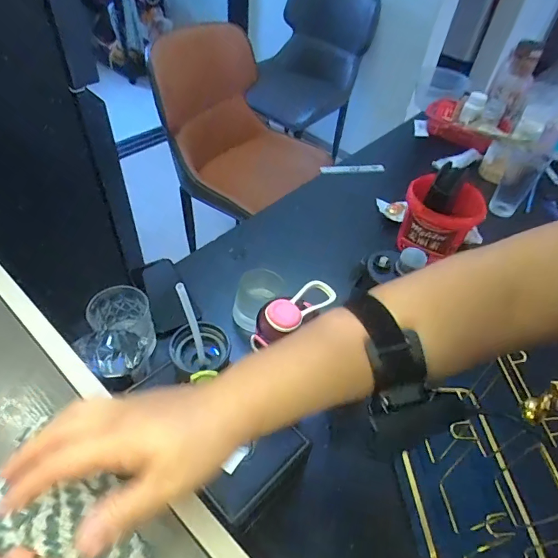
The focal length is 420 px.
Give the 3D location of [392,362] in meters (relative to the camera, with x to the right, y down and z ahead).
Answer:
(0.077, 0.057, 0.283)

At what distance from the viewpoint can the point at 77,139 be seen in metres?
1.096

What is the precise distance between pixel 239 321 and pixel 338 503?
284 mm

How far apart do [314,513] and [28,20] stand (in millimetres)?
1111

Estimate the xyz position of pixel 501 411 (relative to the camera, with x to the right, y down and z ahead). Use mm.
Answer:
(265, 157, 498)

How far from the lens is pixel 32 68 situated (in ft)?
3.240

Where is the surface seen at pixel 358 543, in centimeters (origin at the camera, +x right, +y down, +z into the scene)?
(9.7, 32.0, 50.6)

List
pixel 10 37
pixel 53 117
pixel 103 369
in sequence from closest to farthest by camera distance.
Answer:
pixel 103 369 → pixel 10 37 → pixel 53 117

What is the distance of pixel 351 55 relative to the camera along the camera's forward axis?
2.095m

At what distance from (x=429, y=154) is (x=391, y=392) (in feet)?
3.261

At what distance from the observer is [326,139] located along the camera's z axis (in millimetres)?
2503

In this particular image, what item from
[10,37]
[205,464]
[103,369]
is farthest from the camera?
[10,37]

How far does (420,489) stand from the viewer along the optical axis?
514mm

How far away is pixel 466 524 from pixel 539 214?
2.529 feet

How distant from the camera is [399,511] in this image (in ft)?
1.678

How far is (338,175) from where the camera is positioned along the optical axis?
1.005 meters

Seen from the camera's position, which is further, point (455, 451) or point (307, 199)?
point (307, 199)

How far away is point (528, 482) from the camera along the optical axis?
487 millimetres

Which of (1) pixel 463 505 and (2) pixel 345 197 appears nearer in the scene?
(1) pixel 463 505

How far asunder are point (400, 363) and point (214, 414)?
0.127 metres

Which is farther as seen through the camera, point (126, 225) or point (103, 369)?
point (126, 225)

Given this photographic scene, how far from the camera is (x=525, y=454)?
1.609ft

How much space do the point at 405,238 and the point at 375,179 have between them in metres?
0.321
